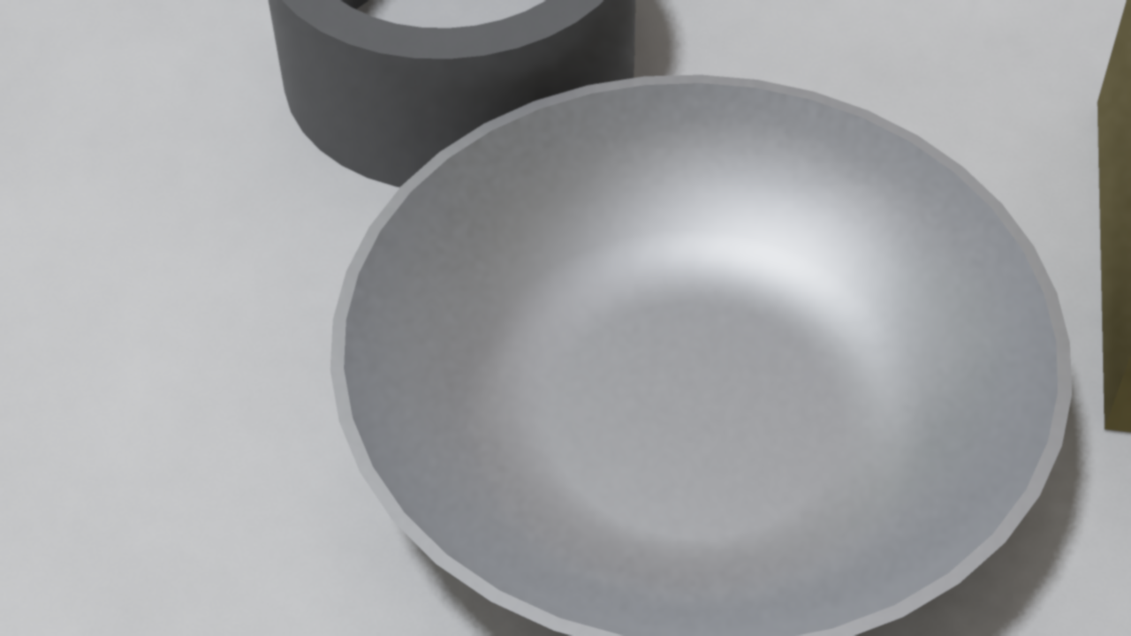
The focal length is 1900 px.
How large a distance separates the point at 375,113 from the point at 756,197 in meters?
0.099

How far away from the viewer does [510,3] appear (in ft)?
1.792

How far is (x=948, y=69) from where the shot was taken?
52.7 cm

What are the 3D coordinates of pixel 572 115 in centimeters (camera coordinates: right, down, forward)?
(0.2, -5.0, 47.2)

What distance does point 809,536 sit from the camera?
42.7cm

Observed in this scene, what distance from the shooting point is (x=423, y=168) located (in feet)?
1.497

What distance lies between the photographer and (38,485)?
0.443 metres

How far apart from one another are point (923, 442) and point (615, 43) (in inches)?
5.27

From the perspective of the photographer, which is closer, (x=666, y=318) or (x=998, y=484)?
(x=998, y=484)

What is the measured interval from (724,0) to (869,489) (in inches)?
6.83

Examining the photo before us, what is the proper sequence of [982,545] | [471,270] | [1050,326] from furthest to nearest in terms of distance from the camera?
[471,270], [1050,326], [982,545]

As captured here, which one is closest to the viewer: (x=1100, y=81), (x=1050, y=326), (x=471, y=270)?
(x=1050, y=326)

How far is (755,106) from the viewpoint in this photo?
474 millimetres

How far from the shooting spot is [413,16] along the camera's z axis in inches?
21.39

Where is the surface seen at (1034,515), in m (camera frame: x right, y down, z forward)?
(0.107, 0.045, 0.435)

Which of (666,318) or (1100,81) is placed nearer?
(666,318)

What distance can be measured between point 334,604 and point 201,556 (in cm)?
3.4

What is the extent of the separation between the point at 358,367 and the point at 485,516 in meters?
0.044

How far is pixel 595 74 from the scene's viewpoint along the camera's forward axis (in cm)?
49.1

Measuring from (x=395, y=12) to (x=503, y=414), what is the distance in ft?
0.491

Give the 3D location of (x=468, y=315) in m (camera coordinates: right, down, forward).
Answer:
(-0.023, -0.001, 0.458)

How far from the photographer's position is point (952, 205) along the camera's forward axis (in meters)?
0.454
